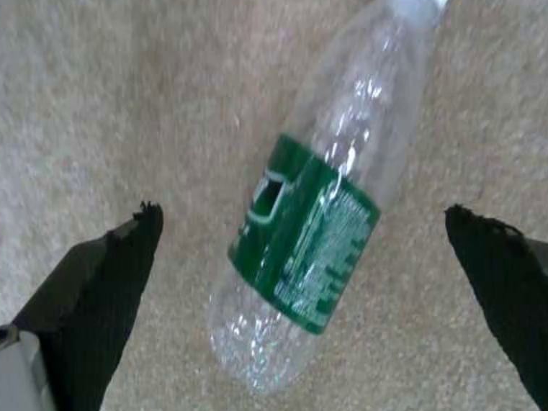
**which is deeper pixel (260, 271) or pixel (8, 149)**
Pixel (8, 149).

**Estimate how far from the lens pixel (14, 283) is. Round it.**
25 centimetres.

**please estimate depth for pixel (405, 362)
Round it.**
21 centimetres.

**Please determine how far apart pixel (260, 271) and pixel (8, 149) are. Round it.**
20 centimetres.

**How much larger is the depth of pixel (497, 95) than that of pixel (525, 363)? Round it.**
11 centimetres.

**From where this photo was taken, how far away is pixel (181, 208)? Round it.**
23 centimetres.

